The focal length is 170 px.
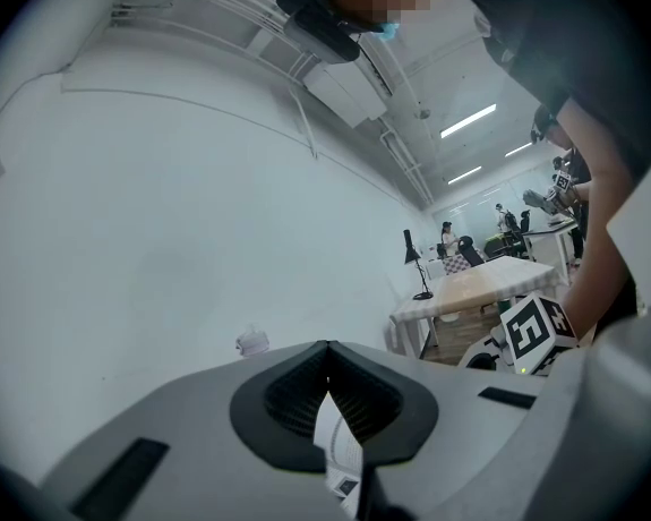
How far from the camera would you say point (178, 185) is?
1.592ft

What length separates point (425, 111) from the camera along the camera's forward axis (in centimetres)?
180.4

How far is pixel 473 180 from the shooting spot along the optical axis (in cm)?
499.0

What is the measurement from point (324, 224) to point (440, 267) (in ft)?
8.518

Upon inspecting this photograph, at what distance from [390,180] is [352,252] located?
285.3 centimetres

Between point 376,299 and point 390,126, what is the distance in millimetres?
2469

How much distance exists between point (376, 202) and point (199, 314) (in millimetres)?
2085

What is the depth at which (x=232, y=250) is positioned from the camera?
584mm

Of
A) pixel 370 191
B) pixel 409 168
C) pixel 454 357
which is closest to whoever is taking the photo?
pixel 454 357

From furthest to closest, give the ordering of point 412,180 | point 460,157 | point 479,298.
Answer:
point 460,157 → point 412,180 → point 479,298

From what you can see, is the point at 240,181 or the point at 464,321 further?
the point at 464,321

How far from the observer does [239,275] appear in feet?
1.885

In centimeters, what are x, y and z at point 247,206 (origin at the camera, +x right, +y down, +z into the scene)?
(-34.0, -23.4, 68.8)

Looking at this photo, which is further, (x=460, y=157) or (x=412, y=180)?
(x=460, y=157)

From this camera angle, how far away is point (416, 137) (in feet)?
10.384

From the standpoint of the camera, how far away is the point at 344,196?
4.640ft

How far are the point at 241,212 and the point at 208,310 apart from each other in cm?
40.9

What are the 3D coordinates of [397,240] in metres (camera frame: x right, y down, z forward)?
(0.949, -0.258, 2.136)

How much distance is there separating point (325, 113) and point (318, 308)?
2565mm

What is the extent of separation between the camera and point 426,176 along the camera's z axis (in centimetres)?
481.8

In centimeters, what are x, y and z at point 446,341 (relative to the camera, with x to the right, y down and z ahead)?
(149.8, 101.0, 175.4)

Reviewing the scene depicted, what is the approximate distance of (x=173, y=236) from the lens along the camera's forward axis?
0.444 m
